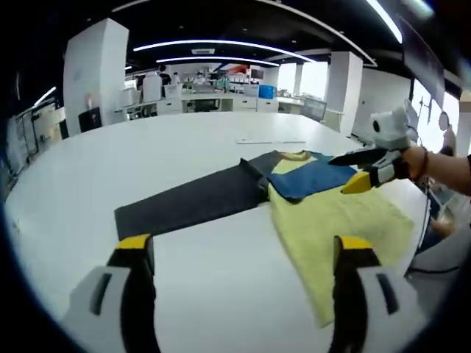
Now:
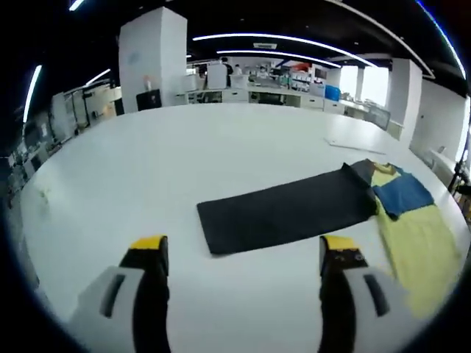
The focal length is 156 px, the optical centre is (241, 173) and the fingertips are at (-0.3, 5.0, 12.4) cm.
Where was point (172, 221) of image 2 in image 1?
[105, 229]
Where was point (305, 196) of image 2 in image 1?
[196, 193]
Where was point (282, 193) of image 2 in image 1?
[177, 193]
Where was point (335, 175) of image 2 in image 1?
[231, 171]
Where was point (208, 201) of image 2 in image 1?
[123, 206]
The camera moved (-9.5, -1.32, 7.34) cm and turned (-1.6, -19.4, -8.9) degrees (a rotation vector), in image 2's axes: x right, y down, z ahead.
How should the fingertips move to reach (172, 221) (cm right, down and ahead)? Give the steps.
Same point in image 1: (105, 229)
Lens distortion: too large to triangulate
Estimated depth ≈ 19.1 cm
Right of the camera ≈ -9.5 cm
Down from the camera ≈ 6.6 cm
Offset = (right, down, depth) - fingertips = (-9.5, 6.6, 19.1) - (-0.3, 5.0, 12.4) = (-9.2, 1.6, 6.7) cm
Between the fingers? no
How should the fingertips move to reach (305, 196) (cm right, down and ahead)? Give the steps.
Same point in image 1: (196, 193)
Lens distortion: too large to triangulate
Estimated depth ≈ 23.5 cm
Right of the camera ≈ 10.3 cm
Down from the camera ≈ 3.7 cm
Offset = (right, down, depth) - fingertips = (10.3, 3.7, 23.5) - (-0.3, 5.0, 12.4) = (10.6, -1.3, 11.1) cm
Between the fingers? no
